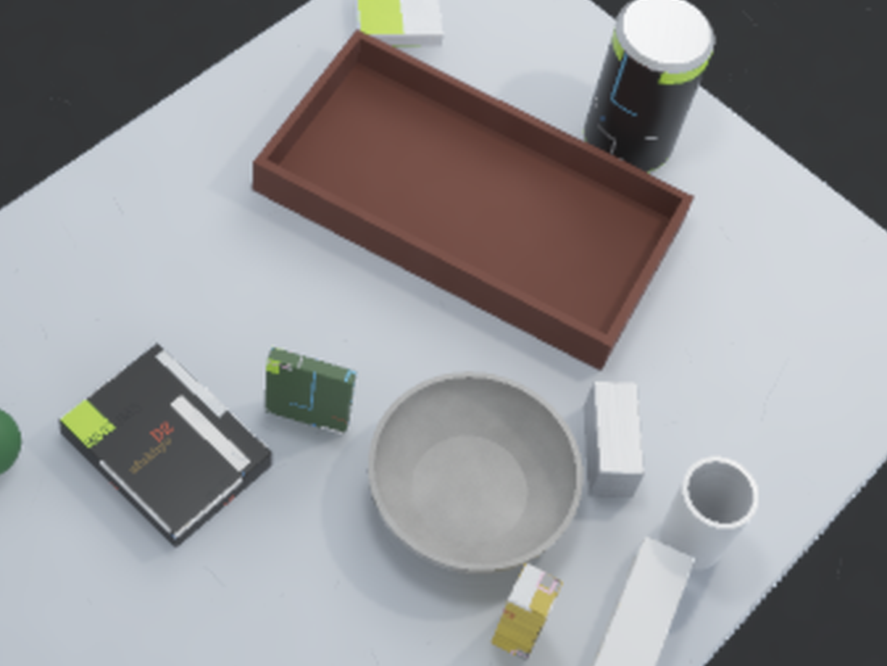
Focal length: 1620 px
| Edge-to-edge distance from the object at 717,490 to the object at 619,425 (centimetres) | 2.2 centimetres |
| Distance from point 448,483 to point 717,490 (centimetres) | 16.3 centimetres |
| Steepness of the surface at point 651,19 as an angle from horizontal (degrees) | 0 degrees |
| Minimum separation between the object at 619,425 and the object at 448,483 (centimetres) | 1.0 centimetres |
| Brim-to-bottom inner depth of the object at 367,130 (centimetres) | 2.7 centimetres |
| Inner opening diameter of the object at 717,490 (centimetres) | 4.0 centimetres |
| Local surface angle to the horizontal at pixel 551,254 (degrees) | 0 degrees |
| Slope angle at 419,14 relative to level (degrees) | 0 degrees |
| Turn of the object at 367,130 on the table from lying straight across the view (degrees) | 28 degrees |
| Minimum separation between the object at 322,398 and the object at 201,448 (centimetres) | 2.2 centimetres |
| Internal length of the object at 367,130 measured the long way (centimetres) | 25.2 centimetres |
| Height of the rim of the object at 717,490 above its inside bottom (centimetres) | 6.8 centimetres |
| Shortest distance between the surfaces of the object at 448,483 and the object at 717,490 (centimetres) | 5.4 centimetres |
